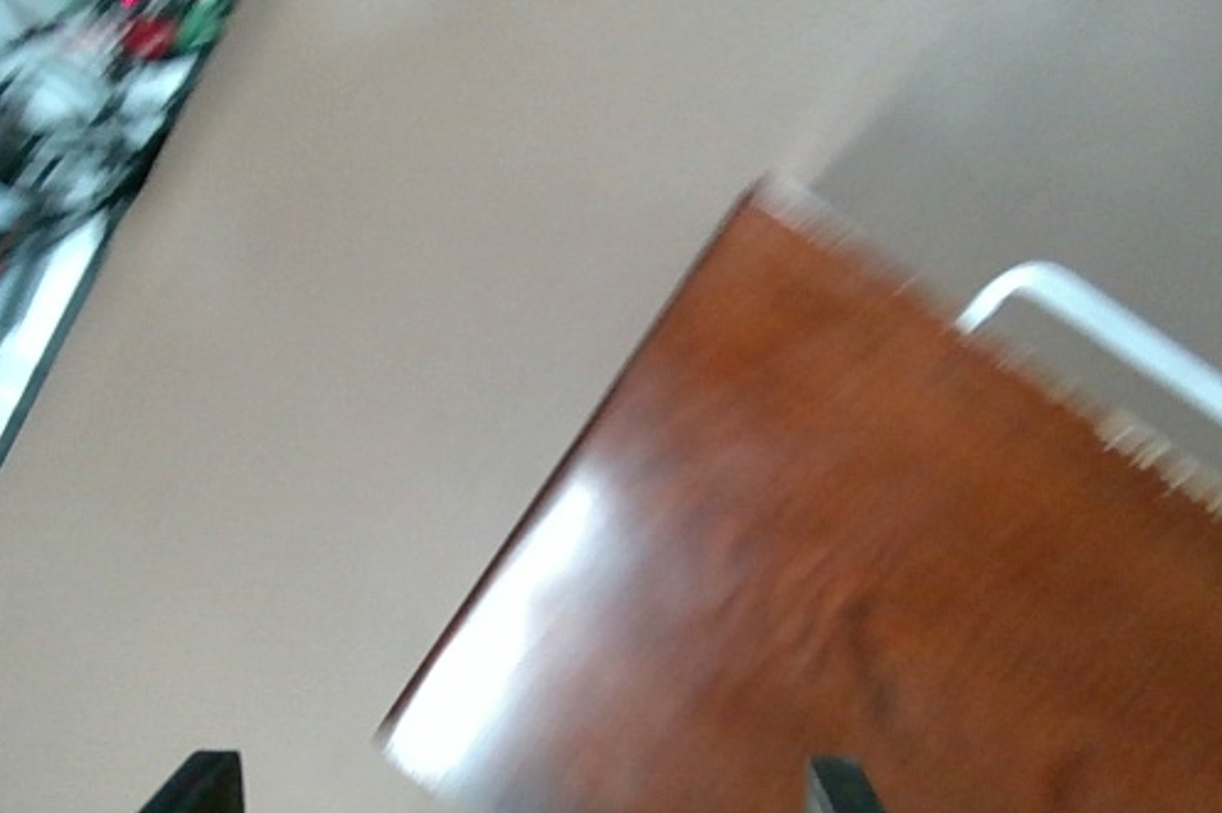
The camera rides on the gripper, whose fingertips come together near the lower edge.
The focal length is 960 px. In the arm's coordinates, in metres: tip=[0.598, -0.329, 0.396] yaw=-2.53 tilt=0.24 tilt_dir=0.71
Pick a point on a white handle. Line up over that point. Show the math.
White handle: at (1050, 287)
Where the gripper would land: (679, 561)
Gap right in the picture: about 0.168 m
Gap up in the picture: about 0.103 m
Picture right, in the arm's axes = (cos(yaw), sin(yaw)) = (cos(-2.53), sin(-2.53)) = (-0.819, -0.574)
Picture up, in the arm's axes = (-sin(yaw), cos(yaw)) = (0.574, -0.819)
Move = gap right * picture right + gap up * picture up = 0.168 * (-0.819, -0.574) + 0.103 * (0.574, -0.819) = (-0.078, -0.181) m
New position = tip + move = (0.598, -0.329) + (-0.078, -0.181) = (0.520, -0.510) m
Distance to move = sqrt((-0.078)^2 + (-0.181)^2) = 0.197 m
Lined up before moving (within 0.02 m)? 0.197 >= 0.02, so no
